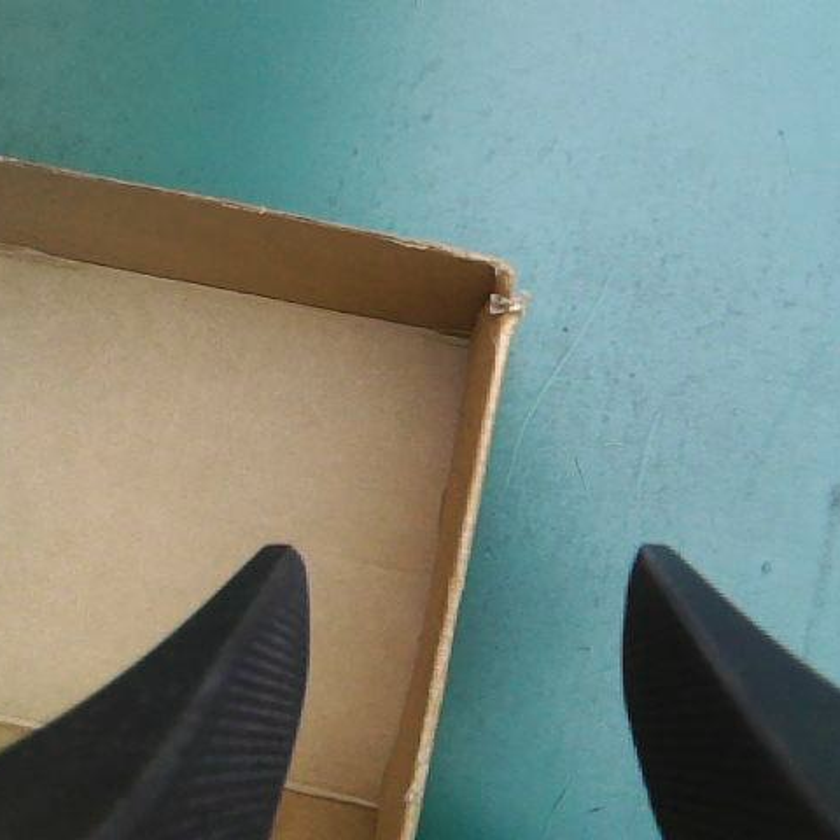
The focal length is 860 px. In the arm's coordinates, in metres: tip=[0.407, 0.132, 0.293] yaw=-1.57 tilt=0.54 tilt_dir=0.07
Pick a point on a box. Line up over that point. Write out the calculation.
Box: pixel (156, 384)
Where the gripper would land: (472, 560)
Offset right in the image ≈ -0.123 m
Offset up in the image ≈ 0.063 m
Image right, in the arm's axes = (cos(yaw), sin(yaw)) = (cos(-1.57), sin(-1.57)) = (0.001, -1.000)
Image up, in the arm's axes = (-sin(yaw), cos(yaw)) = (1.000, 0.001)
Move = offset right × image right + offset up × image up = -0.123 × (0.001, -1.000) + 0.063 × (1.000, 0.001) = (0.063, 0.123) m
Target = tip + move = (0.407, 0.132) + (0.063, 0.123) = (0.470, 0.255) m
Length of the move = √(0.063² + 0.123²) = 0.138 m
Already lined up (within 0.02 m)? 0.138 ≥ 0.02, so no
